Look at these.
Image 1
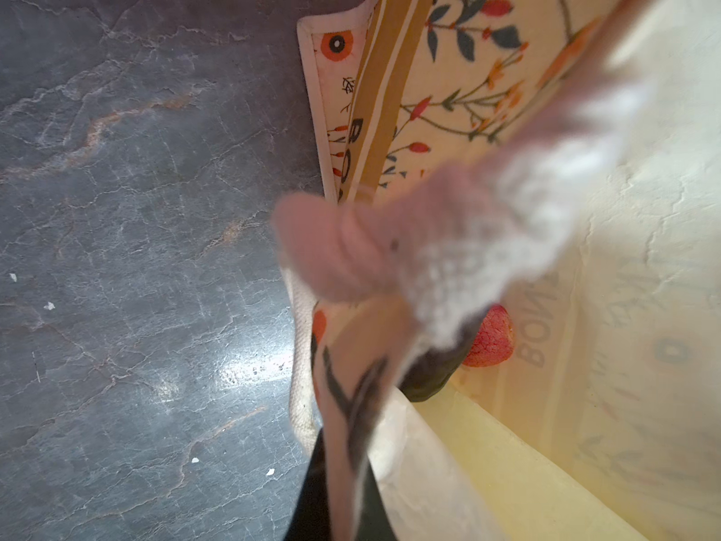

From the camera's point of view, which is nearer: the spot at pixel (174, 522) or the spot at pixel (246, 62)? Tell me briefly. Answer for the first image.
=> Pretty sure it's the spot at pixel (246, 62).
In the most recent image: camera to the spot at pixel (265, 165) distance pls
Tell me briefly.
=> Maybe 25.5 centimetres.
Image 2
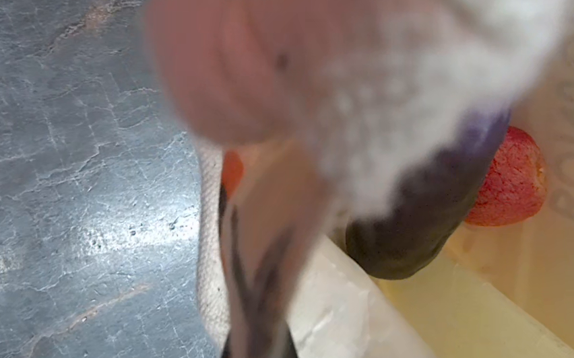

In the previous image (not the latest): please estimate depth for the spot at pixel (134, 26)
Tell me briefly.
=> Its depth is about 20.3 centimetres.
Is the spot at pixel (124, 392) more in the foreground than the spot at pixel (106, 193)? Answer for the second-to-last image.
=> No
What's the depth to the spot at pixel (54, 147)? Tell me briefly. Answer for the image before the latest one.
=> Roughly 20.0 centimetres from the viewpoint.
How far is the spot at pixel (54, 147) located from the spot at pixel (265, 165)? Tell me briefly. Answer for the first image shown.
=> It comes to 14.7 centimetres.
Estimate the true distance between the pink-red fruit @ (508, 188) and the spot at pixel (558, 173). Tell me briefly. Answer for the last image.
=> I'd say 2.7 centimetres.
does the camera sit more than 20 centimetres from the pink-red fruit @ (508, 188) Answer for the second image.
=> Yes
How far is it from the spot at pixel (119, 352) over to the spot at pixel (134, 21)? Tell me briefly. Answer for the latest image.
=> Estimated: 20.8 centimetres.
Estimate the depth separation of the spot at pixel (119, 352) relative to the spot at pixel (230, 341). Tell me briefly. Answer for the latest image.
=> The spot at pixel (119, 352) is farther by 23.4 centimetres.
